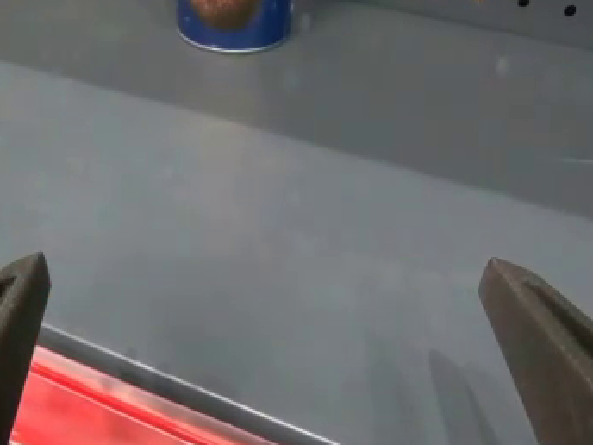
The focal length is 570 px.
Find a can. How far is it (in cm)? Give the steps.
Position in the image: (233, 12)
Edges: (178, 17), (292, 17)
Size in the image = 292 - 178 = 114 px
Actual size ~ 6.6 cm
Depth = focal length * actual size / size in the image = 570 * 6.6 / 114 = 33.0 cm
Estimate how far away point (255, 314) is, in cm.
20.9
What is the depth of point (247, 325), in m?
0.207
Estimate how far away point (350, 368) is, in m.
0.196
